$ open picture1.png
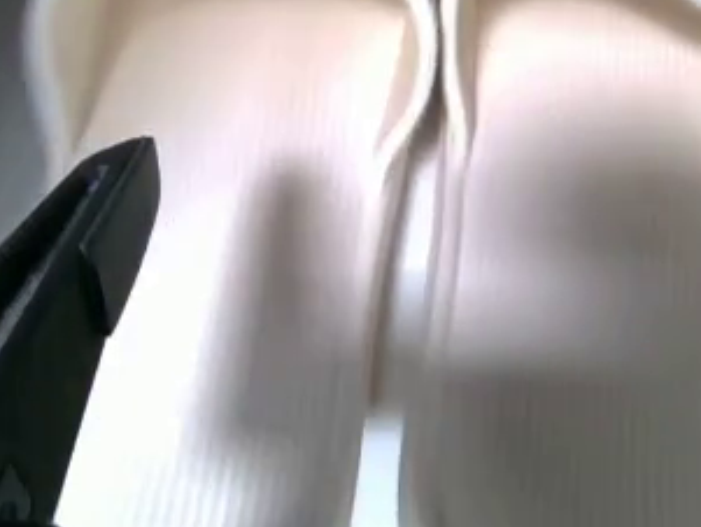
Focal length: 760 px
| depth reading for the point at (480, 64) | 18.0 cm |
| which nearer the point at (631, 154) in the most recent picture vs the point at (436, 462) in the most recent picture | The point at (436, 462) in the most recent picture |
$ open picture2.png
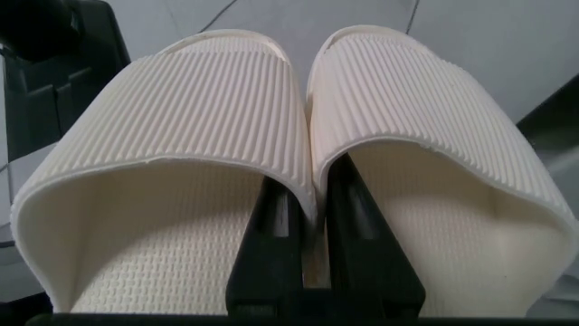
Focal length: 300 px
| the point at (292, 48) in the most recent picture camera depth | 83.7 cm |
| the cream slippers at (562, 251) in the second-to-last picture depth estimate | 16.4 cm |
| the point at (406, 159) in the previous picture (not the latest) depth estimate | 18.0 cm |
